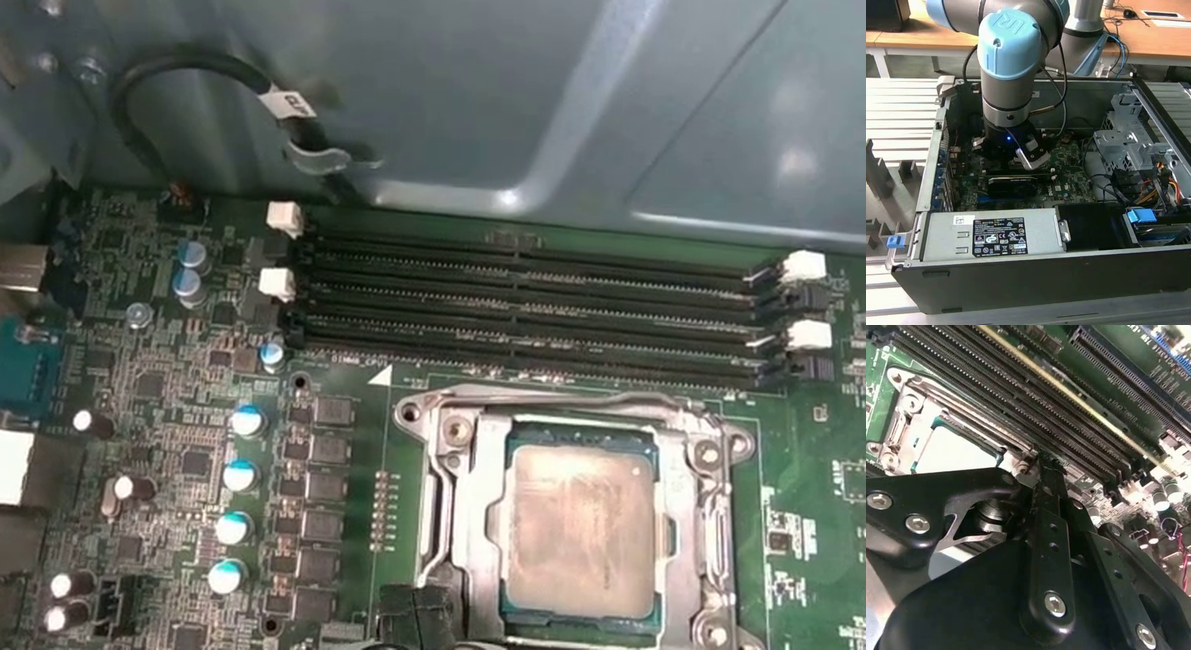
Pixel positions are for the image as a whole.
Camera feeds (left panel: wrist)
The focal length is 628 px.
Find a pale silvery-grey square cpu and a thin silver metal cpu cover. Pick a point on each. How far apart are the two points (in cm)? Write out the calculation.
Pale silvery-grey square cpu: pixel (580, 515), depth ≈ 16.4 cm
Thin silver metal cpu cover: pixel (457, 508), depth ≈ 16.7 cm
Gap across the image ≈ 3.2 cm
Depth gap = 16.7 - 16.4 = 0.3 cm
Total distance = sqrt(gap across the image^2 + depth gap^2) = sqrt(3.2^2 + 0.3^2) = 3.2 cm
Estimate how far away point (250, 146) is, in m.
0.170
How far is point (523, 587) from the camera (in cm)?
16.1
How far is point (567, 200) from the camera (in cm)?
18.2
